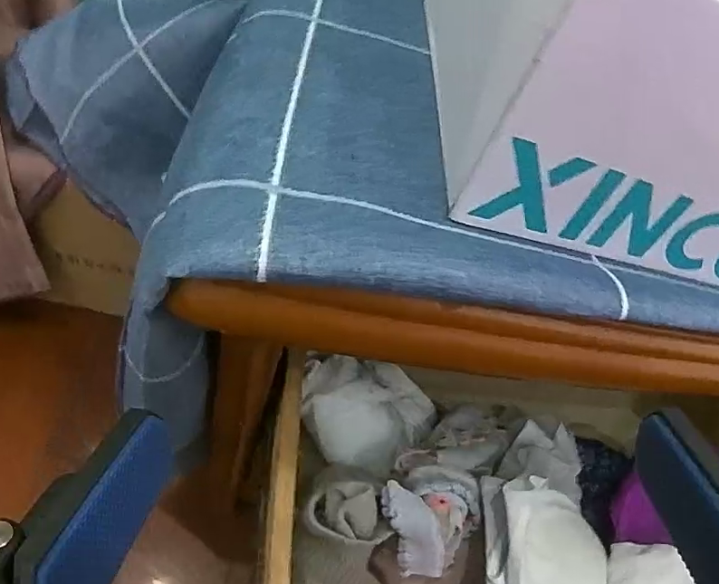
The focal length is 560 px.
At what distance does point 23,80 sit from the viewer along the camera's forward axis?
0.417 m

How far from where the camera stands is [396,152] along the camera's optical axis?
21.1 cm

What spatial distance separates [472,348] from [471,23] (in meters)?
0.132

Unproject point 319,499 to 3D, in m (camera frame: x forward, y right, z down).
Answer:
(0.278, -0.022, 0.109)

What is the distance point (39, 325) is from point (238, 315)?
0.570 m

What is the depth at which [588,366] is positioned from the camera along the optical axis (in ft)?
0.651

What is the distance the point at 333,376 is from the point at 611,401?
0.267 metres

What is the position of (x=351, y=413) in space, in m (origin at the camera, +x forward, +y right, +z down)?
(0.341, -0.005, 0.075)

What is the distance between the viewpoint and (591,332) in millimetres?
191

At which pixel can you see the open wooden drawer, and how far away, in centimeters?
[277, 551], 26.4 centimeters

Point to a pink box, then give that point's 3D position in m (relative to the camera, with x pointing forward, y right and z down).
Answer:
(679, 125), at (0.155, 0.104, -0.053)

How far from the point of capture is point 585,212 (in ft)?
0.627

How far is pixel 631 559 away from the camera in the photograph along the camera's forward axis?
295 millimetres

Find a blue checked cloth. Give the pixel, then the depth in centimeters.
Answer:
(316,108), 21.3 centimeters

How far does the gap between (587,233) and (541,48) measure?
3.30 inches

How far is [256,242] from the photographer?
0.164m

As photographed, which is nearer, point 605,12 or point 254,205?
point 605,12

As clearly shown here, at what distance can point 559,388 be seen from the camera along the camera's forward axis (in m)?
0.447

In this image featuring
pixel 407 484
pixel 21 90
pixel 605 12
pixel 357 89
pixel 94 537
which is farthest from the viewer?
pixel 21 90

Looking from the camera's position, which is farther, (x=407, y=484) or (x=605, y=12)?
(x=407, y=484)
